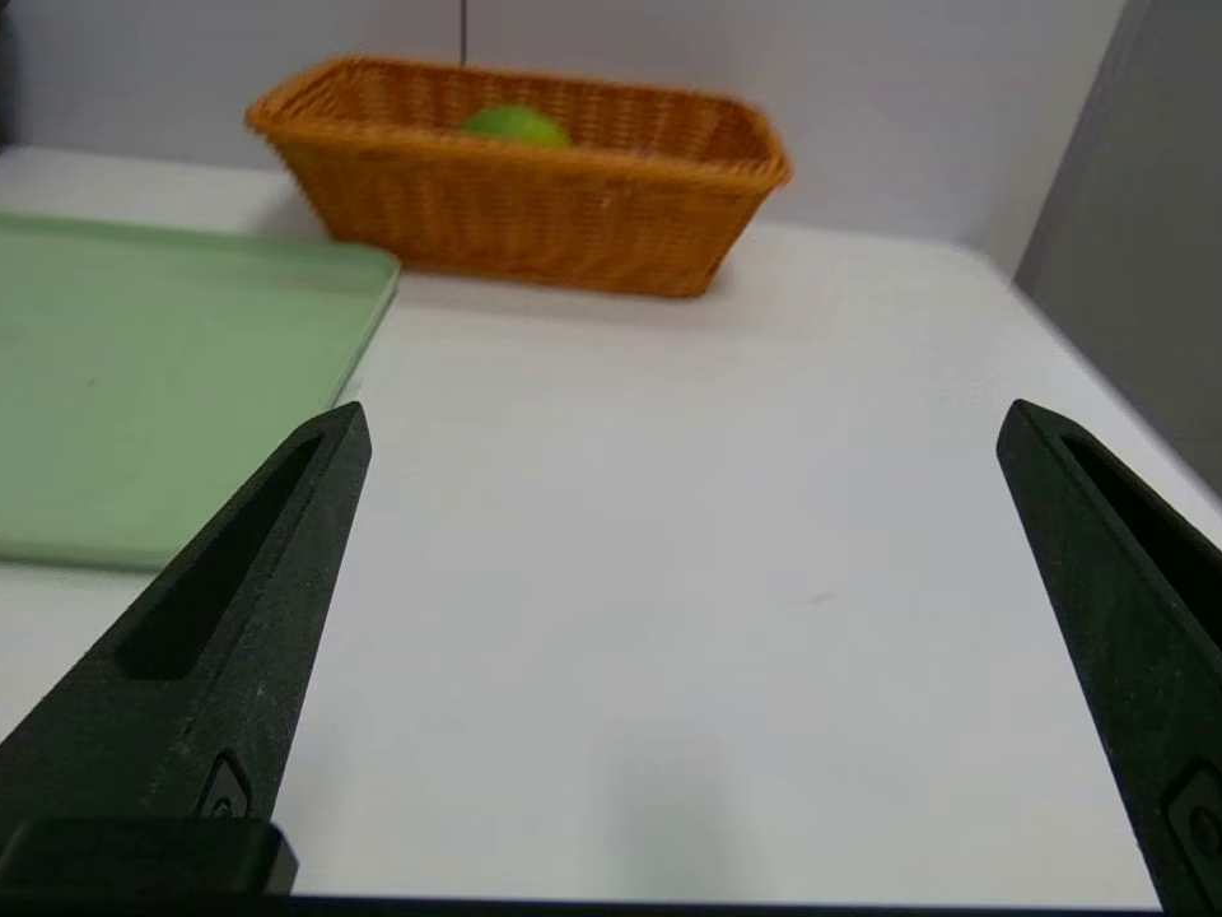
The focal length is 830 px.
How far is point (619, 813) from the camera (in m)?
0.216
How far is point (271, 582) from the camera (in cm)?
8.4
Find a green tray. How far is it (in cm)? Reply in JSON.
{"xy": [57, 371], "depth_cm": 35.4}
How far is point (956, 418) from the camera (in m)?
0.411
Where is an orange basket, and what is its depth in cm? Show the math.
Pixel: (618, 212)
Endpoints: (276, 149), (760, 203)
Apparent span = √((760 - 276)² + (203 - 149)²) = 487 px
True span ≈ 25.2 cm
Distance from the camera = focal length × true span / apparent span = 830 × 25.2 / 487 = 42.9 cm
